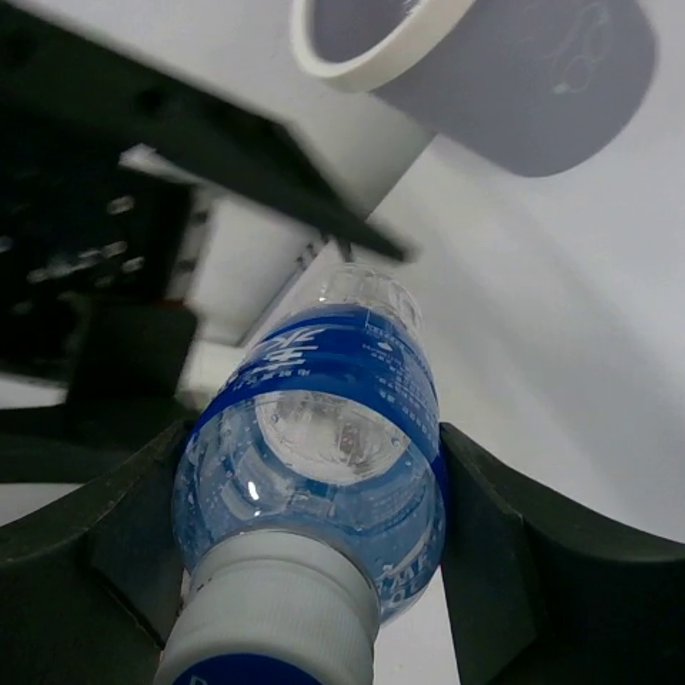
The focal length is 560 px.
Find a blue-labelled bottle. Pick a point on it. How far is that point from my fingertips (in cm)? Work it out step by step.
Where the fingertips would meet: at (313, 431), depth ≈ 14.9 cm
Blue-labelled bottle: at (311, 485), depth ≈ 10.0 cm
Forward = object depth − fingertip depth = 10.0 − 14.9 = -4.9 cm
Right of the fingertips ≈ 0.1 cm
Down from the fingertips ≈ 0.3 cm
Total distance = √(forward² + right² + down²) = √((-4.9)² + 0.1² + 0.3²) = 4.9 cm
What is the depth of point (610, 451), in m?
0.484
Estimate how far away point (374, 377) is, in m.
0.119
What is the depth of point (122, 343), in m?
0.204
